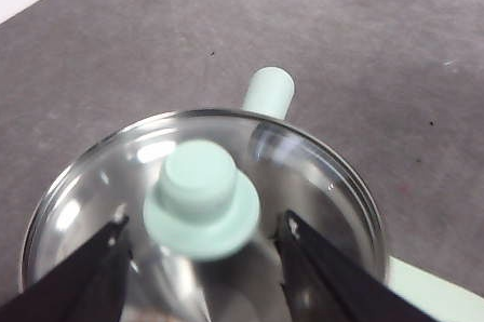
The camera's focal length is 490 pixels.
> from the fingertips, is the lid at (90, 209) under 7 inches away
Yes.
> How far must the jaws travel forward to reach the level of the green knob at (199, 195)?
2.3 inches.
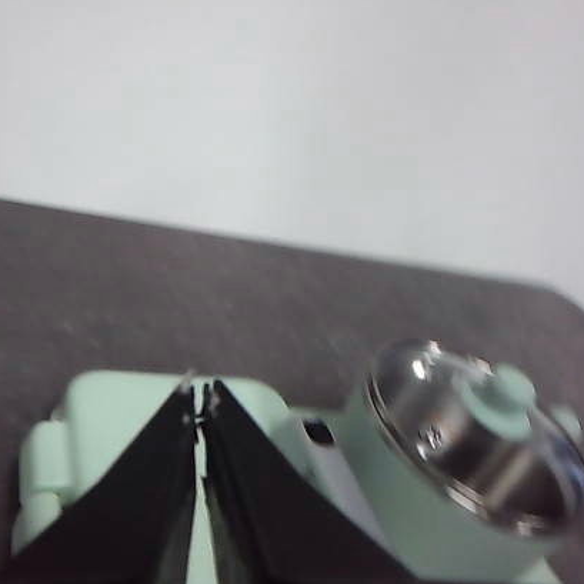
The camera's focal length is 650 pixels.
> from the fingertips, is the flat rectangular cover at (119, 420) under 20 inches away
Yes.
